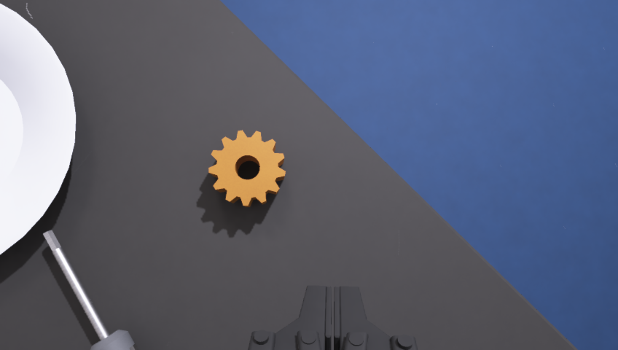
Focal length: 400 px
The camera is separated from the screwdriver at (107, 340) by nineteen centimetres.
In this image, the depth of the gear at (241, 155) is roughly twenty centimetres.
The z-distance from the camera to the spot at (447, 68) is one hundred five centimetres.
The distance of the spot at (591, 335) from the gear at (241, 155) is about one hundred sixteen centimetres.
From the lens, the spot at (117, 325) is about twenty-one centimetres away.
